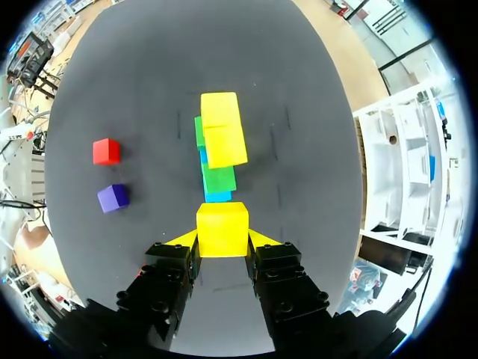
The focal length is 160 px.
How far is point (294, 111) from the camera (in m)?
0.221
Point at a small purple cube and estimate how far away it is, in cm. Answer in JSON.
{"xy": [113, 197], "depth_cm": 15.7}
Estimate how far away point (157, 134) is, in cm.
19.5
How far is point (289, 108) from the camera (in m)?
0.220
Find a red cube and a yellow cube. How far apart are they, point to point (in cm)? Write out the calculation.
Red cube: pixel (107, 152), depth ≈ 15.7 cm
Yellow cube: pixel (222, 222), depth ≈ 8.4 cm
Gap across the image ≈ 16.1 cm
Depth gap = 15.7 − 8.4 = 7.3 cm
Distance = √(gap across the image² + depth gap²) = √(16.1² + 7.3²) = 17.7 cm
